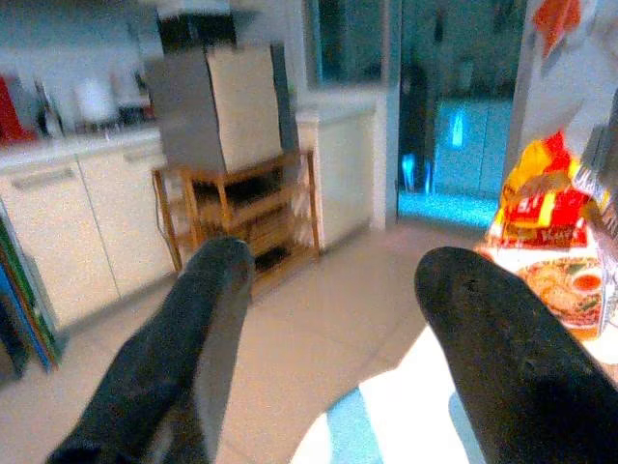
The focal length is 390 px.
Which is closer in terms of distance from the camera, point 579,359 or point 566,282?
point 579,359

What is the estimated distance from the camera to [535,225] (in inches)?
12.78

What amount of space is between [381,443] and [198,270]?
144 millimetres

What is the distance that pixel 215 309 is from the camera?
0.071m

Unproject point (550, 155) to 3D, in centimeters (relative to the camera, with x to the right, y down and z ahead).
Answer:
(22.3, -6.7, 36.0)

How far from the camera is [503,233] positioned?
0.341 metres

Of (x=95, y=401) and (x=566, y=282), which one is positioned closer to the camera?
(x=95, y=401)

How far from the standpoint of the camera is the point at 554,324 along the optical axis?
2.61 inches

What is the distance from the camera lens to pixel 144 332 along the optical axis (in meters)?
0.066

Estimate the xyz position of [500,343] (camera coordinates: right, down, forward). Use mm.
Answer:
(33, 20, 67)

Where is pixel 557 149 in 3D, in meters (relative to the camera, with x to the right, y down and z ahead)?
(0.230, -0.072, 0.362)

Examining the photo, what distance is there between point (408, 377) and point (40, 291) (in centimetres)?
162.9

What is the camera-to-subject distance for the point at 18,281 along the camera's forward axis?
52.41 inches

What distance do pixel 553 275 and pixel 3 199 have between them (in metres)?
1.571

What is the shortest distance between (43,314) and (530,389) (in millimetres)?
1751

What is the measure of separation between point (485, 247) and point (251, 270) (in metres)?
0.305

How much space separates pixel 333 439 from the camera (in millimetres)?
182

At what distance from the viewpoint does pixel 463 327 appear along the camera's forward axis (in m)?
0.081

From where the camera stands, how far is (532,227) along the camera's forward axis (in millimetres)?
328

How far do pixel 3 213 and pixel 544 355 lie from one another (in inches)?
64.61
